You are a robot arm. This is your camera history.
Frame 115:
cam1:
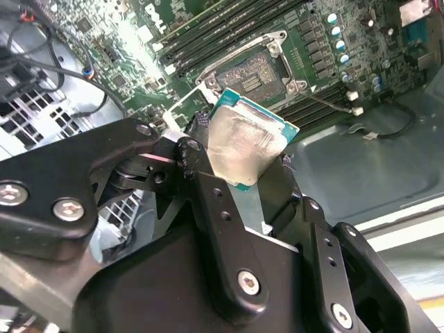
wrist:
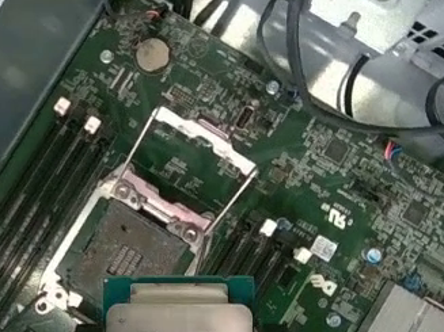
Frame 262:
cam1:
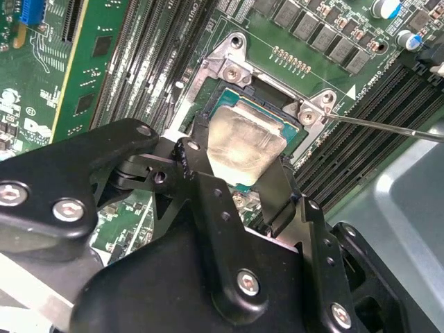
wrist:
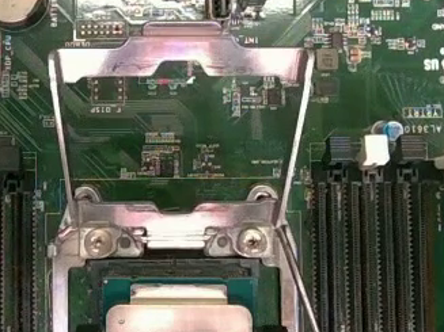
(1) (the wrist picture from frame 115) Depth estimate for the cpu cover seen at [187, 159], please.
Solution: ~32.0cm
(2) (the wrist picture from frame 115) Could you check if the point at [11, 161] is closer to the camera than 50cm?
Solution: yes
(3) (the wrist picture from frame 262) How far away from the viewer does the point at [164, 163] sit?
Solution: ~16.9cm
